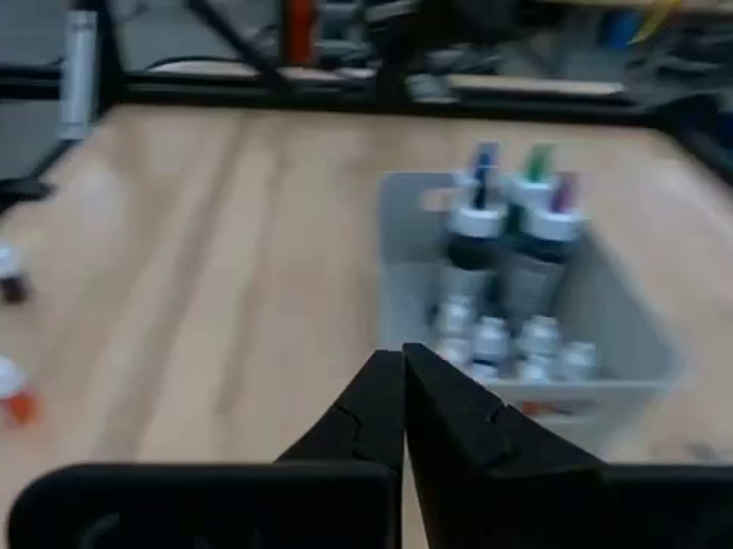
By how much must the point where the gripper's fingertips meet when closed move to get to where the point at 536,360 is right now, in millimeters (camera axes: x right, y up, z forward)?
(93, -32, 184)

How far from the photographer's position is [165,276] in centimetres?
37.4

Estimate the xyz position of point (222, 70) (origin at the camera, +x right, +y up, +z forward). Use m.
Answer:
(-0.208, 0.292, 0.700)

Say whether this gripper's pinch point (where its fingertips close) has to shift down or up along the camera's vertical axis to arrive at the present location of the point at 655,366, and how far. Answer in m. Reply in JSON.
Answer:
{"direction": "down", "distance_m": 0.025}

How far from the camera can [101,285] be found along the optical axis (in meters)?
0.361

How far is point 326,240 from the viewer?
426mm

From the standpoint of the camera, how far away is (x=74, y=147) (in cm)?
53.4

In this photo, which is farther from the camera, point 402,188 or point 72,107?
point 72,107

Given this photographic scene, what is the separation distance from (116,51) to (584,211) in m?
0.576

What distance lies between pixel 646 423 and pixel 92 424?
1.066 ft

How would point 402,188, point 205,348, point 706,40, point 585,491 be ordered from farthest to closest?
point 706,40
point 402,188
point 205,348
point 585,491

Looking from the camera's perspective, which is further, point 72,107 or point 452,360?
point 72,107

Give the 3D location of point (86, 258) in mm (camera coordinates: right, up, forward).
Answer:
(-224, 13, 385)

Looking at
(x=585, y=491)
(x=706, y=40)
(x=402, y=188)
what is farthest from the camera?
(x=706, y=40)

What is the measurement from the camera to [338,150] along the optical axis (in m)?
0.568

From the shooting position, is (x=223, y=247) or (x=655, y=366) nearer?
(x=655, y=366)

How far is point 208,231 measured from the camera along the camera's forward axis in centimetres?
42.4

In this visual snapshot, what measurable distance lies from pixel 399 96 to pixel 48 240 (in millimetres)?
452

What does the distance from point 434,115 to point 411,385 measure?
626 millimetres

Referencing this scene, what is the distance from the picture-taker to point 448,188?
1.211ft

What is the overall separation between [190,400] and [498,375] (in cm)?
18.7

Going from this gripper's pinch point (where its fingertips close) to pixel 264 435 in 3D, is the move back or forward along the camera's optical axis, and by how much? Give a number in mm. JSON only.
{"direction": "forward", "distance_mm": 166}

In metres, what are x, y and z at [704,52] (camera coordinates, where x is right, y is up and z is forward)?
(2.201, 1.448, 3.248)

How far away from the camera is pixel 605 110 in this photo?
0.674 metres

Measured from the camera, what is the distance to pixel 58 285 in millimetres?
358

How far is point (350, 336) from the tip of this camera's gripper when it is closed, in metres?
0.231

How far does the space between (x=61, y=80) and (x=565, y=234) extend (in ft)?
2.184
